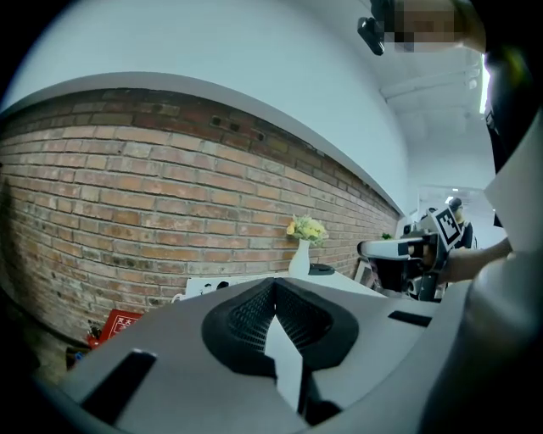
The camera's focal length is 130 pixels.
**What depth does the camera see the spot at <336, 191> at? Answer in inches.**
30.6in.

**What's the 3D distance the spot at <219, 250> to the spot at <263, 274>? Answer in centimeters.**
24.7cm.

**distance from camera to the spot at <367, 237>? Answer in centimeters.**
115.3cm.

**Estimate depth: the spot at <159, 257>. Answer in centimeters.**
36.5cm.

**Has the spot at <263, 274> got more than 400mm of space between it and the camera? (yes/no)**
Yes.

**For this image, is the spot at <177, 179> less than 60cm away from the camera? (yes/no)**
Yes.

